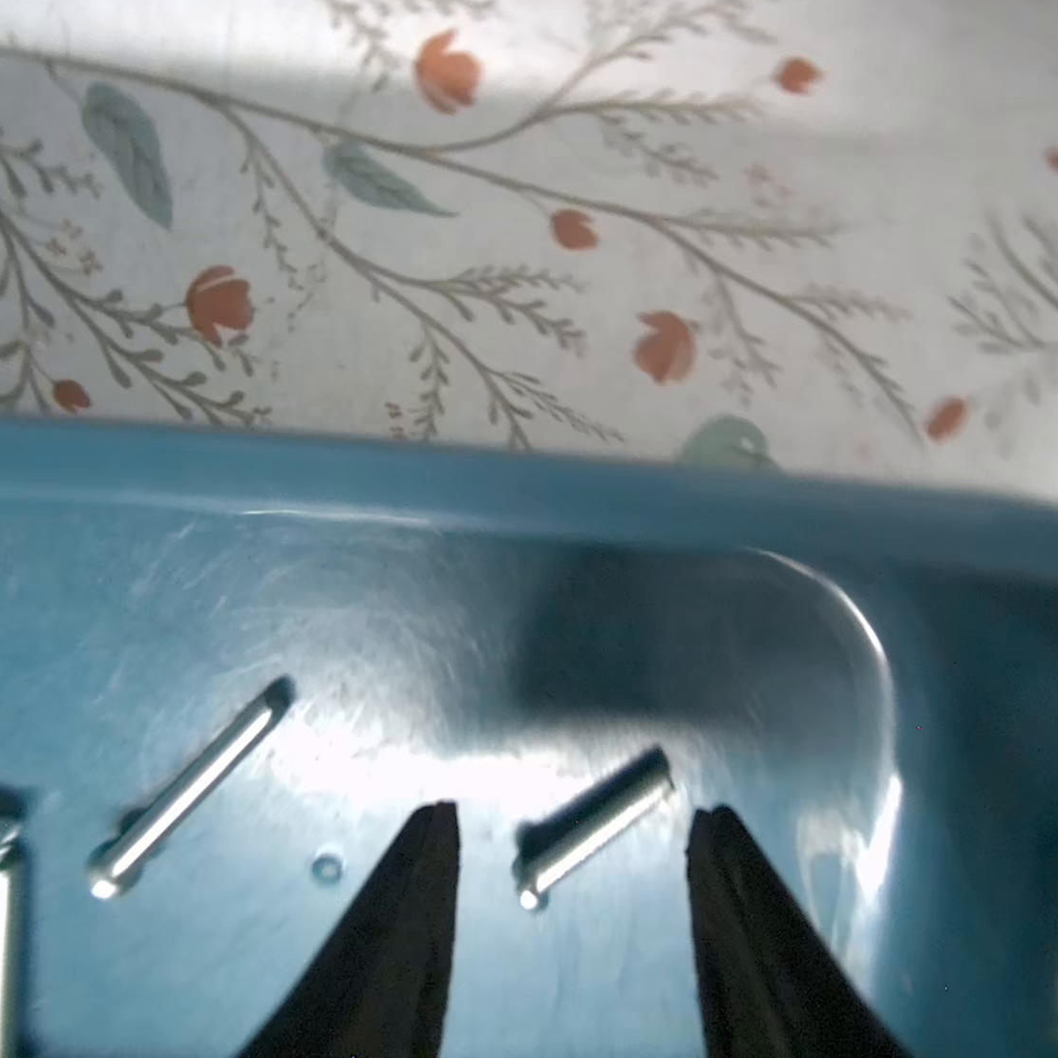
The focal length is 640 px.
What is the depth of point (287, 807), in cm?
11.9
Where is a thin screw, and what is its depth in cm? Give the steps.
Pixel: (116, 864)
Edges: (91, 891), (290, 691)
Apparent size = sqrt((290 - 91)^2 + (891 - 691)^2) = 282 px
Physical size ≈ 5.1 cm
Distance from the camera = focal length * physical size / apparent size = 640 * 5.1 / 282 = 11.6 cm
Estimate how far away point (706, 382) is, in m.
0.115
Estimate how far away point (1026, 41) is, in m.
0.110
